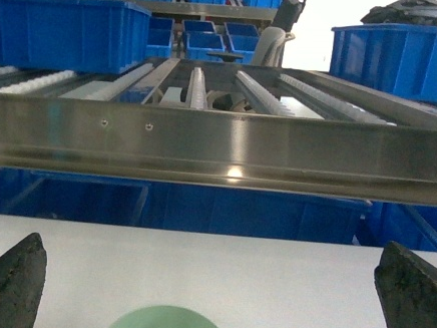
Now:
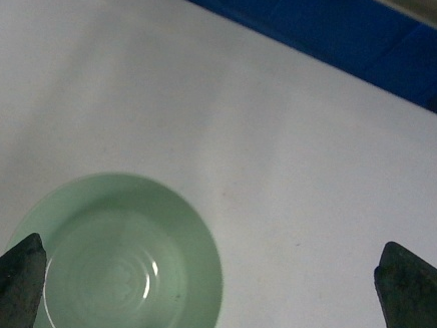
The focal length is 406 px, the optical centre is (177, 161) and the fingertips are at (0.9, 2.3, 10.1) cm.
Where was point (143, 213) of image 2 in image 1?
out of view
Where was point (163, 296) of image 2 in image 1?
out of view
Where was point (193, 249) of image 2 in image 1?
out of view
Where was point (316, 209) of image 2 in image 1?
[276, 316]
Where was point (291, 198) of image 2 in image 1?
[257, 314]
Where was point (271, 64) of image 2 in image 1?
[213, 245]
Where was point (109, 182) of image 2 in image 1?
[140, 318]
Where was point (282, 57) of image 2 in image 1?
[219, 240]
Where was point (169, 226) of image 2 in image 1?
out of view
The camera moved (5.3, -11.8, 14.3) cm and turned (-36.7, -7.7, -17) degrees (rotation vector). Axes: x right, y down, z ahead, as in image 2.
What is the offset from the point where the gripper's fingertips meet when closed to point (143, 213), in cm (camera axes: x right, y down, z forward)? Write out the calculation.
In image 1: out of view, so can't triangulate
Depth by eye ≈ 25.0 cm
Right of the camera = (x - centre x) * depth / focal length = (143 - 177) * 25.0 / 406 = -2.1 cm
Down from the camera = (y - centre y) * depth / focal length = (213 - 161) * 25.0 / 406 = 3.2 cm
From the fingertips = (right, down, depth) - fingertips = (-2.1, 3.2, 25.0) - (0.9, 2.3, 10.1) = (-3.0, 0.9, 14.9) cm
Would the fingertips close on that exact spot? no
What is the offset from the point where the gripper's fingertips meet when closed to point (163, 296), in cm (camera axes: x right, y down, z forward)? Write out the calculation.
In image 1: out of view, so can't triangulate
Depth by eye ≈ 24.3 cm
Right of the camera = (x - centre x) * depth / focal length = (163 - 177) * 24.3 / 406 = -0.8 cm
Down from the camera = (y - centre y) * depth / focal length = (296 - 161) * 24.3 / 406 = 8.1 cm
From the fingertips = (right, down, depth) - fingertips = (-0.8, 8.1, 24.3) - (0.9, 2.3, 10.1) = (-1.7, 5.8, 14.2) cm
Would the fingertips close on that exact spot? no
